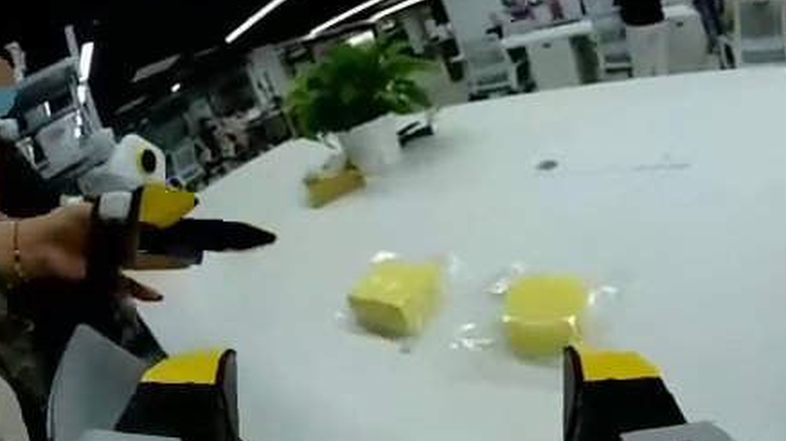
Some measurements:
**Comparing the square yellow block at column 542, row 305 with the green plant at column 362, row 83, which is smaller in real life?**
the square yellow block

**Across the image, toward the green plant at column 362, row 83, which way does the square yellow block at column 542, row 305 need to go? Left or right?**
left

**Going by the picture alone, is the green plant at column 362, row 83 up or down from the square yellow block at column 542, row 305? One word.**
up

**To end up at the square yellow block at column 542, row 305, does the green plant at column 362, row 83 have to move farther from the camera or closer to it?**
closer

